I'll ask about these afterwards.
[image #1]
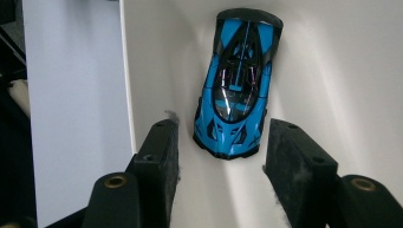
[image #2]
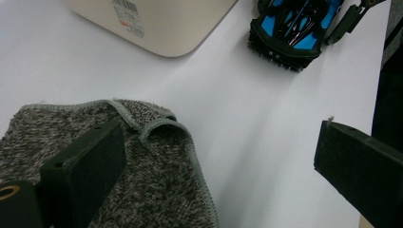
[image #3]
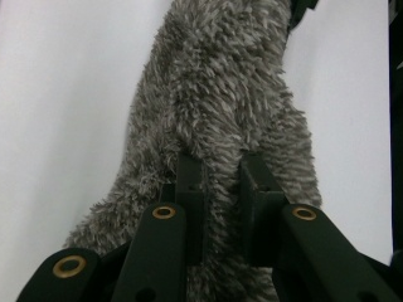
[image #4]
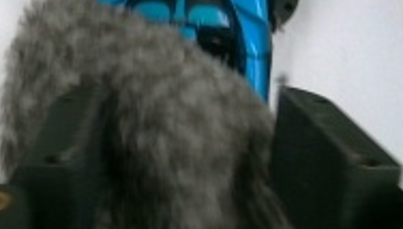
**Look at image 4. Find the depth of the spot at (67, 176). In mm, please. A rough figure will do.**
69 mm.

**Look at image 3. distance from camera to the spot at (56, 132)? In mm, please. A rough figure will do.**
172 mm.

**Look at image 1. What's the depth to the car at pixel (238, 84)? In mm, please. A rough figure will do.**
248 mm.

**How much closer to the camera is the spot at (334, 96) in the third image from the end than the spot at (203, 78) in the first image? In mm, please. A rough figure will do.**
94 mm.

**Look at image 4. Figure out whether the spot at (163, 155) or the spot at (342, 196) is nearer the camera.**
The spot at (342, 196).

